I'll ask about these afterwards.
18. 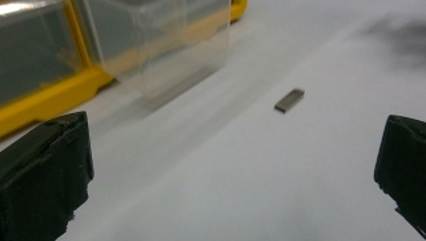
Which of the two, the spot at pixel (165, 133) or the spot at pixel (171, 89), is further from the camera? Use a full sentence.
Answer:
In terms of distance to the camera, between the spot at pixel (165, 133) and the spot at pixel (171, 89) the larger belongs to the spot at pixel (171, 89).
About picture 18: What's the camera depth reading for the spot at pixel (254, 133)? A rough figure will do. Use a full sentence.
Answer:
The spot at pixel (254, 133) lies at roughly 248 millimetres from the camera.
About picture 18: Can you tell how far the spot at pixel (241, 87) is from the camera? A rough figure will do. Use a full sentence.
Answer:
The camera sees the spot at pixel (241, 87) at a depth of 301 millimetres.
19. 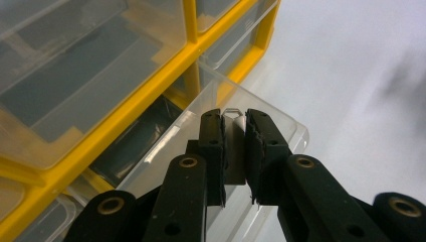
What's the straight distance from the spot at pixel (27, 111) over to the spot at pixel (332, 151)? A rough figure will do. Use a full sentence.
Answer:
In the real scene, the spot at pixel (27, 111) and the spot at pixel (332, 151) are separated by 267 millimetres, point to point.
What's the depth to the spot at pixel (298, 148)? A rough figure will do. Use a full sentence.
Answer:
In camera coordinates, the spot at pixel (298, 148) has a depth of 141 millimetres.
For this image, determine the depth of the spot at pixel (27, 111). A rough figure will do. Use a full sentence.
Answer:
The spot at pixel (27, 111) lies at roughly 87 millimetres from the camera.
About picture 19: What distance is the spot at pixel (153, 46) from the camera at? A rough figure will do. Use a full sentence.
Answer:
In camera coordinates, the spot at pixel (153, 46) has a depth of 123 millimetres.
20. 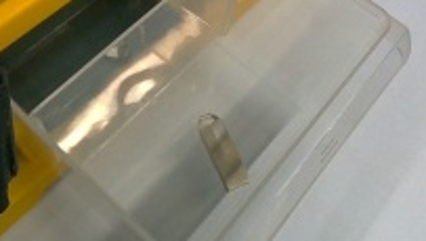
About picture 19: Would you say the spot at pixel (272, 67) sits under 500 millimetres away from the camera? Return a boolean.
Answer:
true
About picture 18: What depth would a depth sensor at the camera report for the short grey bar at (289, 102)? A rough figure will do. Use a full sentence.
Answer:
The range from the camera to the short grey bar at (289, 102) is 276 millimetres.
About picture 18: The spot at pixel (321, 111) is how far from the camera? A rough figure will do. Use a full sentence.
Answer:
The distance between the camera and the spot at pixel (321, 111) comes out to 269 millimetres.
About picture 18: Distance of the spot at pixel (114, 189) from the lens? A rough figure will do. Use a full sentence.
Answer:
The estimated depth of the spot at pixel (114, 189) from the camera is 207 millimetres.
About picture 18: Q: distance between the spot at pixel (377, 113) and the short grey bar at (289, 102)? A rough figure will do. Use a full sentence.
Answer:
The direct distance between the spot at pixel (377, 113) and the short grey bar at (289, 102) works out to 78 millimetres.
